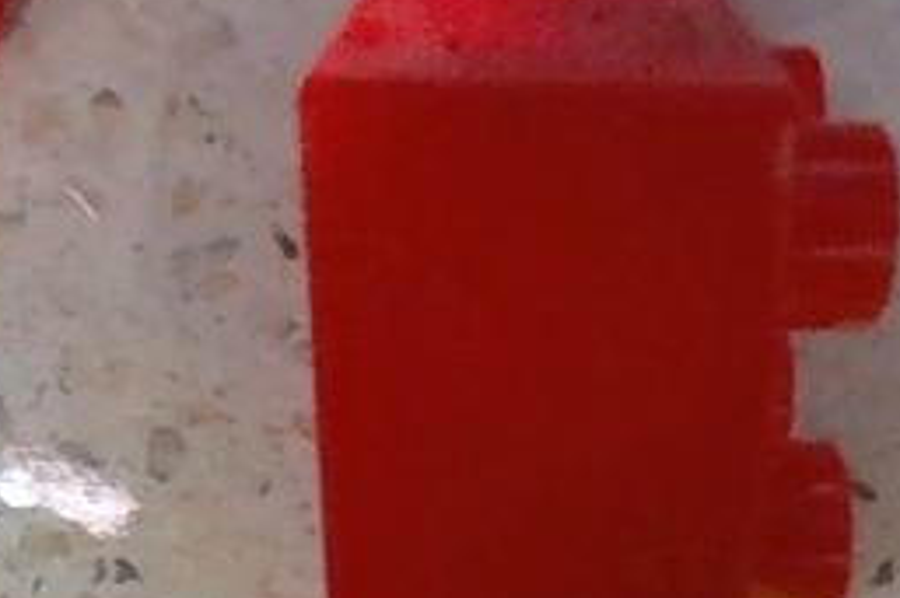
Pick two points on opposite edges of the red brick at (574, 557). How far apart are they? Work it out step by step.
Actual span ≈ 2.4 cm
Endpoints: (323, 557), (852, 557)
Span in pixels = 852 - 323 = 529 px
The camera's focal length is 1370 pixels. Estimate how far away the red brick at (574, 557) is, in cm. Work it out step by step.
Depth = focal length × actual span / span in pixels = 1370 × 2.4 / 529 = 6.2 cm
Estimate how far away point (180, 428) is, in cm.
9.2
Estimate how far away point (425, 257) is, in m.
0.054
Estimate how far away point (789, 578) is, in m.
0.062
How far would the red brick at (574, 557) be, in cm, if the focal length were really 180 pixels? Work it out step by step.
Depth = focal length × actual span / span in pixels = 180 × 2.4 / 529 = 0.8 cm
